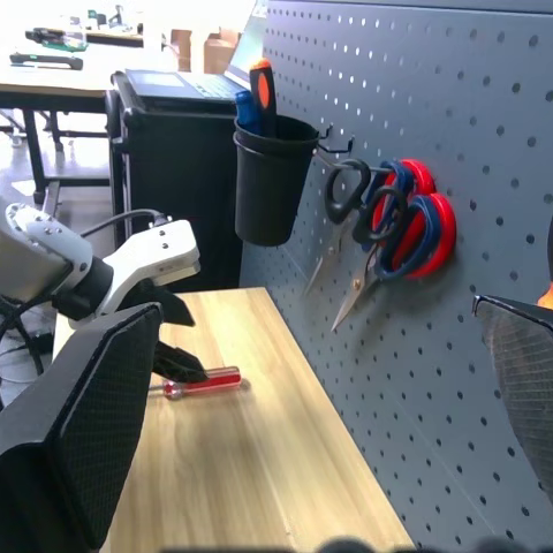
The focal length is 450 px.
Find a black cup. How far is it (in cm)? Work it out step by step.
Pixel: (272, 164)
Endpoints: (236, 181), (304, 181)
Apparent size = 304 - 236 = 68 px
True size ≈ 6.5 cm
Distance = focal length · true size / apparent size = 450 · 6.5 / 68 = 43.0 cm
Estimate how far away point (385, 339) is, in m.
0.390
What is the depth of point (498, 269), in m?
0.270
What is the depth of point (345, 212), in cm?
32.6
